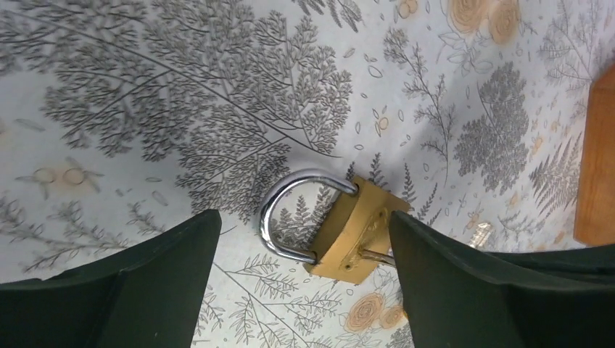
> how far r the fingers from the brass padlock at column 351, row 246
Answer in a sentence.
The brass padlock at column 351, row 246 is located 5.6 centimetres from the end effector's fingertips.
